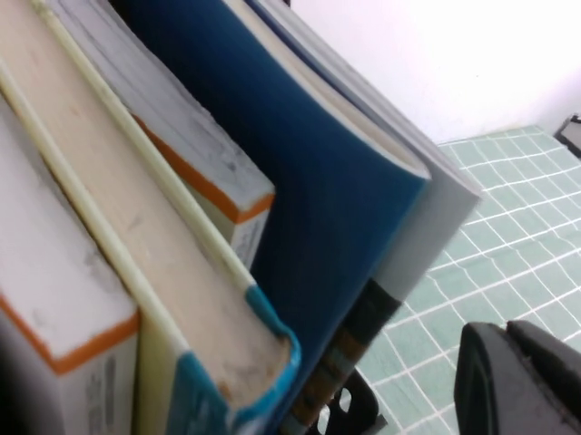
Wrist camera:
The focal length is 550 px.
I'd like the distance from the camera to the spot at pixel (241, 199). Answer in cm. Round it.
Approximately 14 cm.
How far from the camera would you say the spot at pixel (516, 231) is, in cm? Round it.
Looks like 75 cm.
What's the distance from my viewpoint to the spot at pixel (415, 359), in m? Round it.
I'd estimate 0.53 m.
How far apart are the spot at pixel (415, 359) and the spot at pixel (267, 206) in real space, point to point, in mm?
It comes to 420 mm.
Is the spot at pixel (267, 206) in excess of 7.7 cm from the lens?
yes
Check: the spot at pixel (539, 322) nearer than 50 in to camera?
yes
